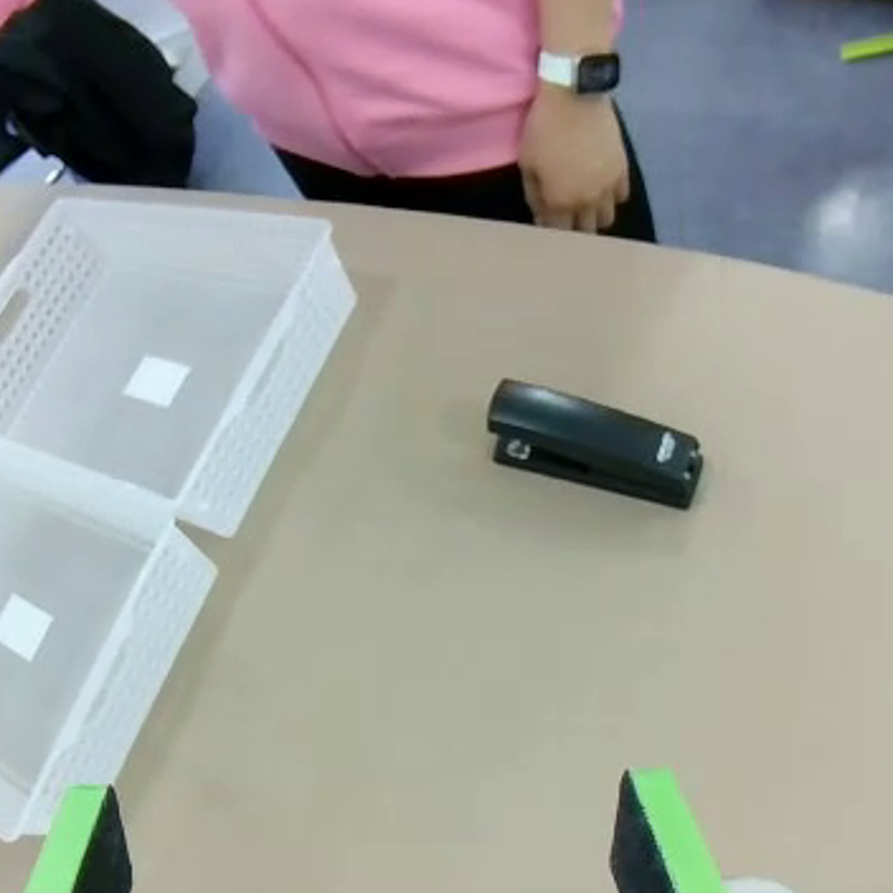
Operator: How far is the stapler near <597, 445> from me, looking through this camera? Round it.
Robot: It's 0.47 metres away.
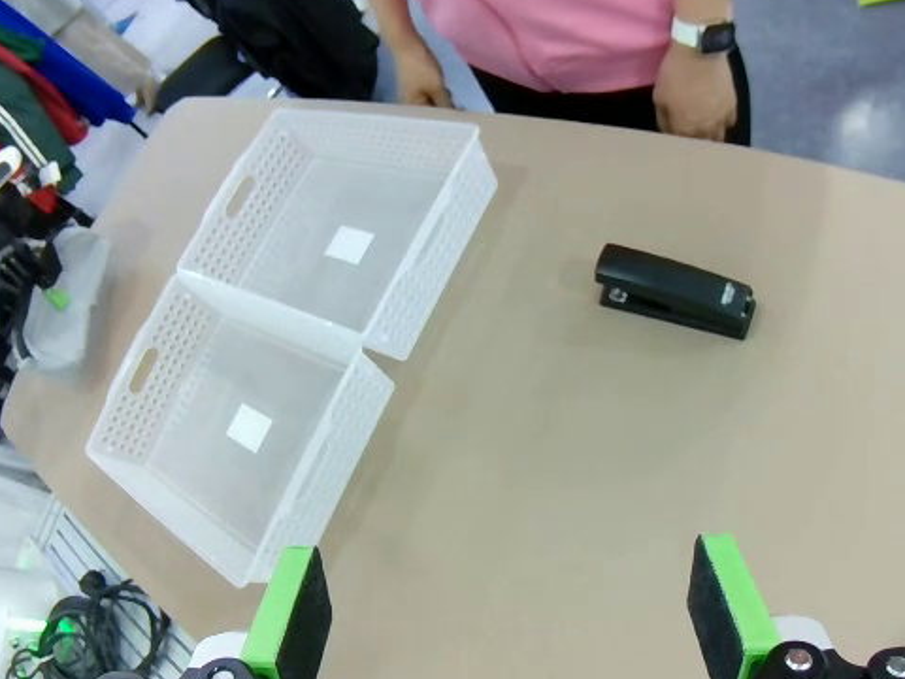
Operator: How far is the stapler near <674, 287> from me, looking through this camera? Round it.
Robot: It's 0.47 metres away.
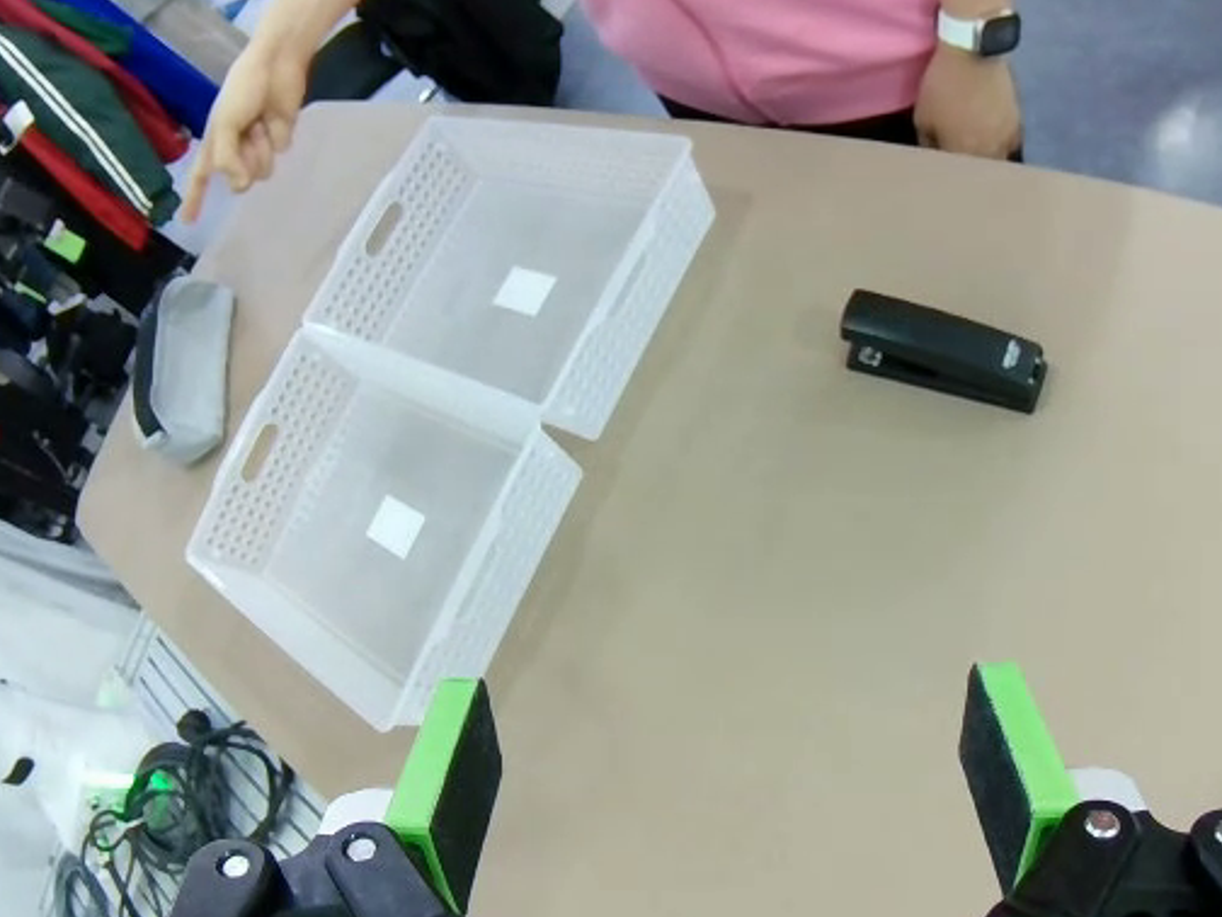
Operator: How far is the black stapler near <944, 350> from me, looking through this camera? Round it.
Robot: It's 0.47 metres away.
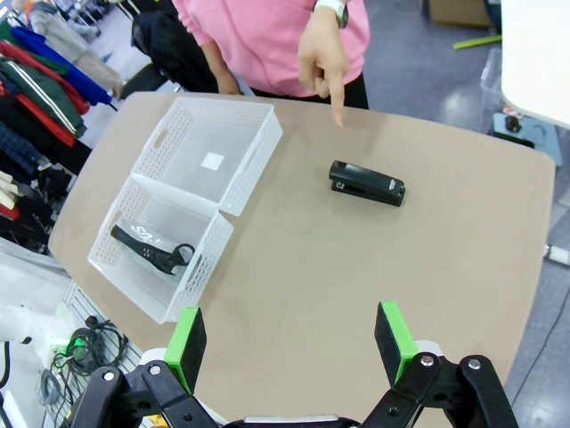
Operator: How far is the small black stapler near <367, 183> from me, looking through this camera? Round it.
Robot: It's 0.47 metres away.
